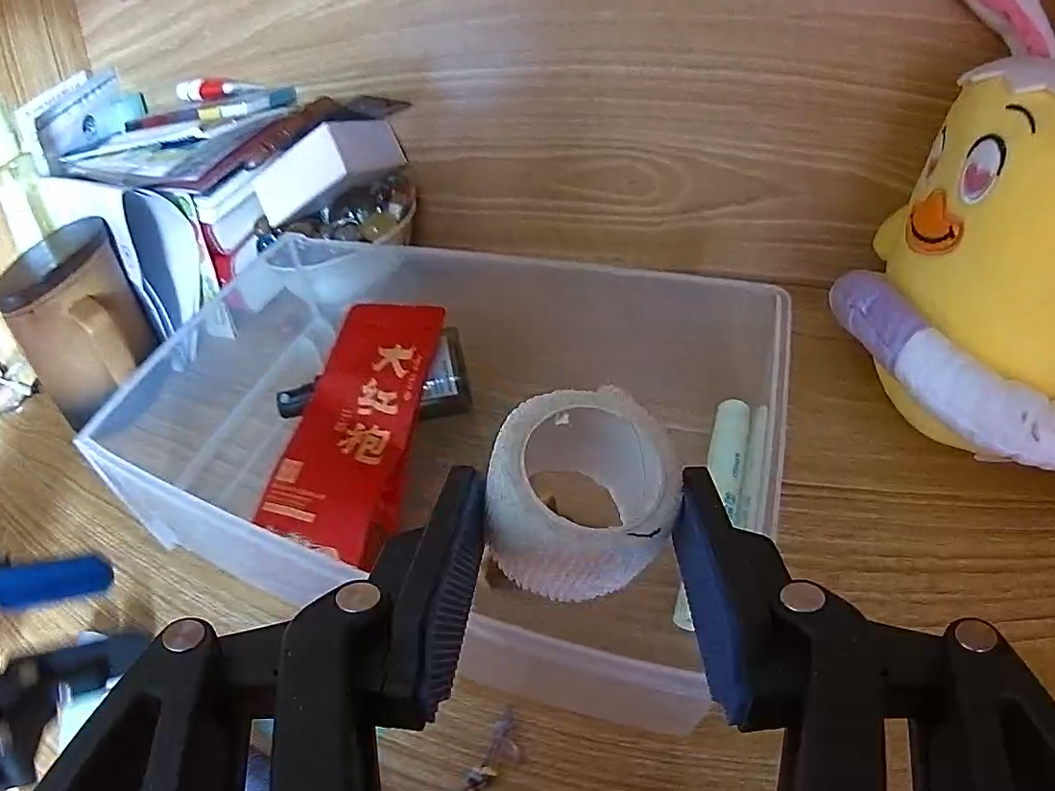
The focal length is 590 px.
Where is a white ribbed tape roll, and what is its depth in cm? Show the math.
Pixel: (603, 437)
Endpoints: (574, 390), (591, 598)
Size in pixels = √((591 − 574)² + (598 − 390)²) = 209 px
Real size ≈ 4.2 cm
Depth = focal length × real size ÷ size in pixels = 590 × 4.2 ÷ 209 = 11.9 cm
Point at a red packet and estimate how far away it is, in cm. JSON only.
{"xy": [336, 484], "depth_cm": 21.2}
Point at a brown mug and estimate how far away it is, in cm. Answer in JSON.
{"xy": [64, 298], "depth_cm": 23.3}
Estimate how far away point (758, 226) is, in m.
0.340
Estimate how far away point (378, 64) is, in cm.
33.7
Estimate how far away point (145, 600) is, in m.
0.202
